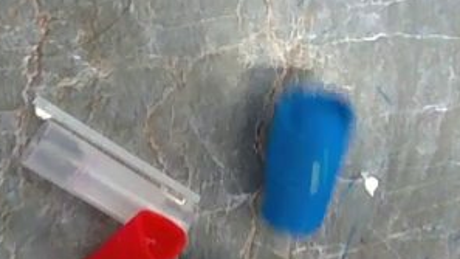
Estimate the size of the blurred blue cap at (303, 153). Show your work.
Physical size ≈ 3.4 cm
Opposite edges: (282, 232), (321, 88)
Size in pixels = √((321 − 282)² + (232 − 88)²) = 149 px
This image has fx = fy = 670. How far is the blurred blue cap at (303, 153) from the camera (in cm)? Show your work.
Depth = focal length × physical size / size in pixels = 670 × 3.4 / 149 = 15.3 cm
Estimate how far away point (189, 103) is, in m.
0.15
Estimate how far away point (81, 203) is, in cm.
15.8
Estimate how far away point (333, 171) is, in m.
0.15
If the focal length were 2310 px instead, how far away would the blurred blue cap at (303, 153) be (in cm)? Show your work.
Depth = focal length × physical size / size in pixels = 2310 × 3.4 / 149 = 52.7 cm
